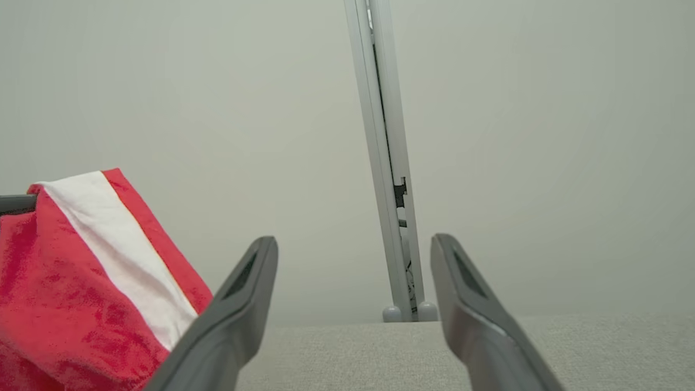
- nearer of pixel (480,294) and pixel (546,244): Pixel (480,294).
- estimated 3D distance, pixel (48,33) to pixel (673,318): 43.1 inches.
- camera proximity pixel (401,203) vs pixel (673,318): Pixel (673,318).
- line length pixel (401,203) to pixel (67,28): 28.5 inches.
- range pixel (59,18) to pixel (546,244): 39.6 inches.
- distance camera to pixel (59,18): 27.3 inches.
